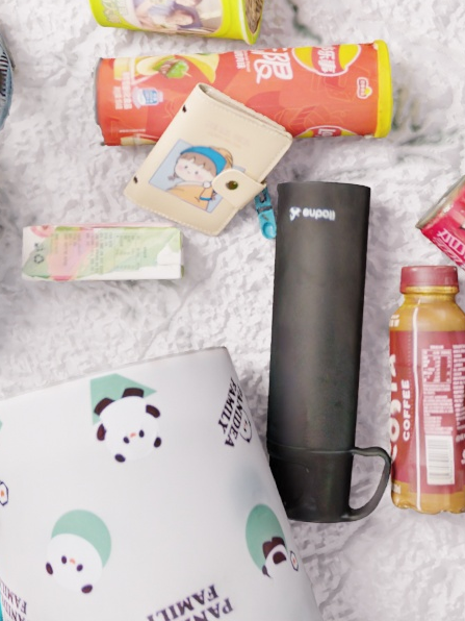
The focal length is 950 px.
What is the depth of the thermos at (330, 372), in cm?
70.2
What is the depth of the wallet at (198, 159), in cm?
70.9
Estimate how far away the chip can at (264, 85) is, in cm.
71.9
